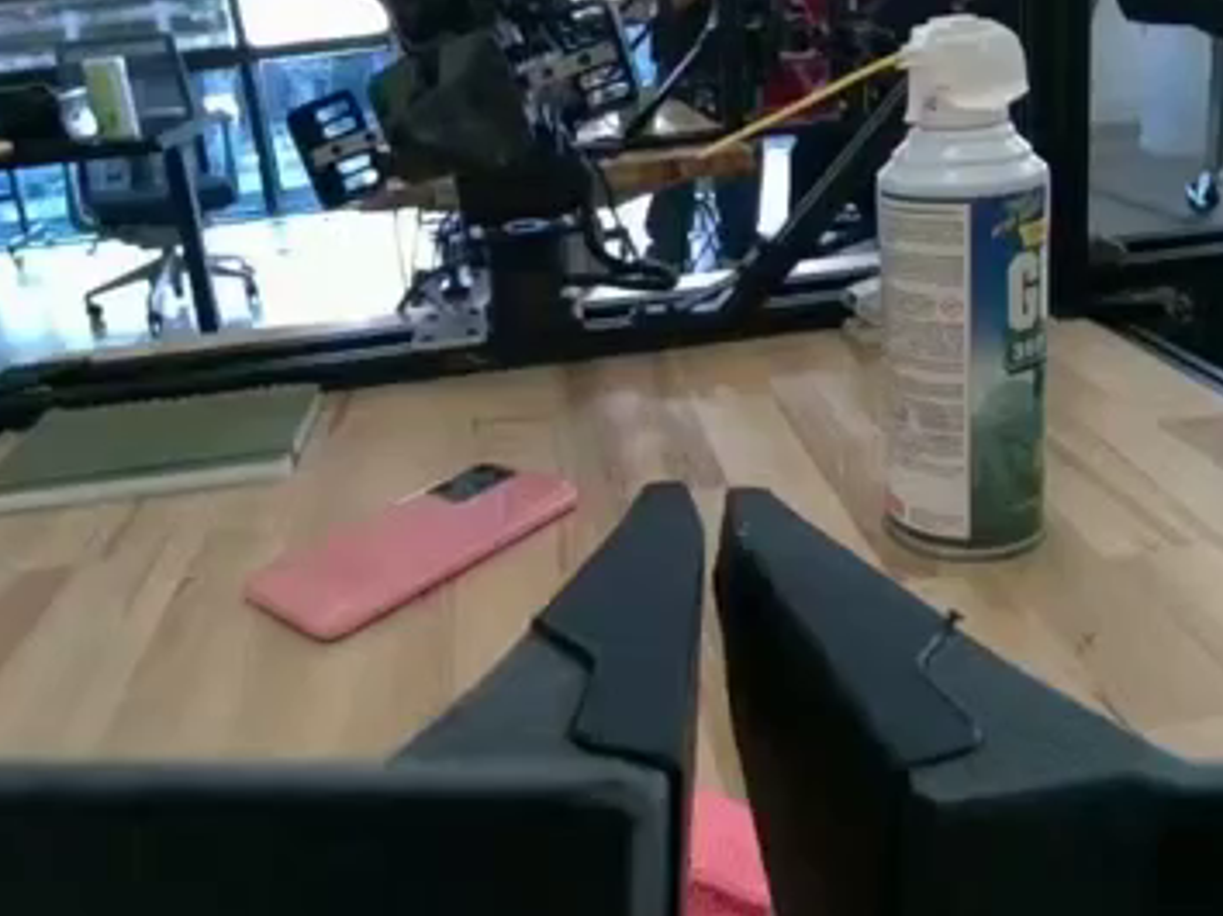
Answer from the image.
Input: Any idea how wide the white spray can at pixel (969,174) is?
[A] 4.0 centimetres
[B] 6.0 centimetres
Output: [B] 6.0 centimetres
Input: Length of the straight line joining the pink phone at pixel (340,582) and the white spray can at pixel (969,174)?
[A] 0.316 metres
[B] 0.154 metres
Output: [A] 0.316 metres
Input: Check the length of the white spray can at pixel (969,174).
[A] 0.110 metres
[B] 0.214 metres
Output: [B] 0.214 metres
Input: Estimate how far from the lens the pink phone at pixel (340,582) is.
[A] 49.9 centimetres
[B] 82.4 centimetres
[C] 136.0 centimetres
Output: [A] 49.9 centimetres
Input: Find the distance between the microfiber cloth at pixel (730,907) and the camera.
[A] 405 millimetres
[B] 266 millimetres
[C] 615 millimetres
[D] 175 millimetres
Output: [B] 266 millimetres
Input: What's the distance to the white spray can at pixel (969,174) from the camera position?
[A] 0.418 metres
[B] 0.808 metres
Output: [A] 0.418 metres
